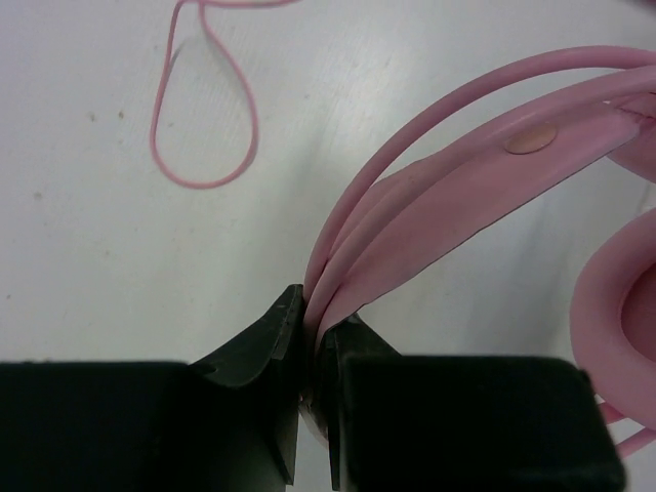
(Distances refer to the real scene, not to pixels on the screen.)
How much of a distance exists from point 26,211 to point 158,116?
0.151 meters

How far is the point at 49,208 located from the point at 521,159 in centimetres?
40.9

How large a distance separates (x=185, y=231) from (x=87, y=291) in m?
0.107

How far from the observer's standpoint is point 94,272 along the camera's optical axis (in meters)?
0.369

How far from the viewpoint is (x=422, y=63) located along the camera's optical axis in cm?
36.6

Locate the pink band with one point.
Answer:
(472,174)

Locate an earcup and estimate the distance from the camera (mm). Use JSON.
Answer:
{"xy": [620, 297], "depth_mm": 179}

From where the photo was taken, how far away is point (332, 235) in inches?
4.59

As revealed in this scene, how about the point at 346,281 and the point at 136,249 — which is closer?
the point at 346,281

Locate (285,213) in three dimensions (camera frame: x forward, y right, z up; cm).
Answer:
(37.0, -4.2, 3.5)

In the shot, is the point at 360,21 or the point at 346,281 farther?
the point at 360,21

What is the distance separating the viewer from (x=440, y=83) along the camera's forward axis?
0.367 meters

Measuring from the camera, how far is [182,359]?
0.372m

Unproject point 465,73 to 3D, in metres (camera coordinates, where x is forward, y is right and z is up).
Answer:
(0.367, 0.125, 0.164)

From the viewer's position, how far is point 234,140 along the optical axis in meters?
0.367

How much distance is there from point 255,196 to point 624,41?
1.212 ft

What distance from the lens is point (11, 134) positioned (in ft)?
1.194

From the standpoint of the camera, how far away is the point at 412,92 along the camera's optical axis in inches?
14.45
